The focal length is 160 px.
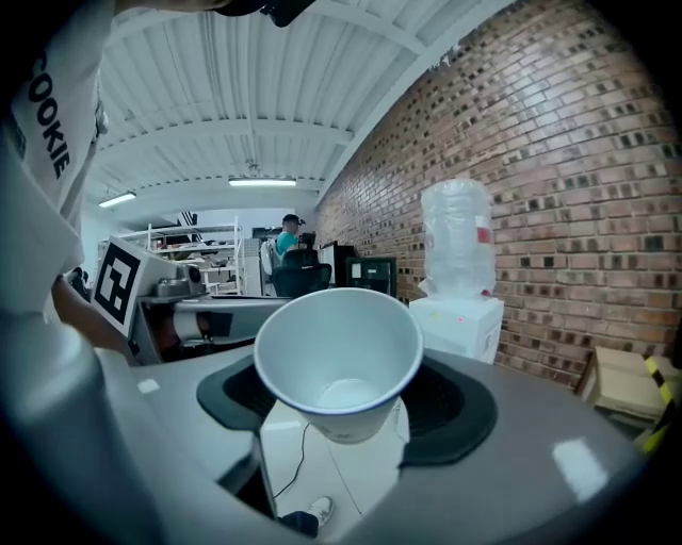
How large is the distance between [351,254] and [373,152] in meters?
1.15

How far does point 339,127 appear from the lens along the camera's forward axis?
1732mm

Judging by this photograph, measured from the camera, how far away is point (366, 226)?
5.503 ft

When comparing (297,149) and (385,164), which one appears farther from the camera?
(297,149)

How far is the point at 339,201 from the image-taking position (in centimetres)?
231.6

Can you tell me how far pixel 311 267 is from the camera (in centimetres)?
120.4

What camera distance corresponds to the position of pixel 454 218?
0.46 m

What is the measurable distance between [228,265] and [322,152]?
2638mm

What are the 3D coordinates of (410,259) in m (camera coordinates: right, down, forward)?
(0.503, -0.070, 1.125)

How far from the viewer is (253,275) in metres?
3.42

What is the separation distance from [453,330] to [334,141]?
2.40 m

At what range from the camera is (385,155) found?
4.107ft

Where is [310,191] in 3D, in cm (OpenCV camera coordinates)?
(-72.2, -178.3, 344.4)

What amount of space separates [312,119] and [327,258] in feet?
5.77

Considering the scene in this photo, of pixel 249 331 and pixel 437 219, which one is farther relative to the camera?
pixel 437 219

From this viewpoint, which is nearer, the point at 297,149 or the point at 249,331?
the point at 249,331

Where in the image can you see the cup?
(339, 358)

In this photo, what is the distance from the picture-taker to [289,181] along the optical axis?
243.2 cm

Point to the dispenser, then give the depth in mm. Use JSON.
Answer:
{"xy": [455, 326], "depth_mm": 425}
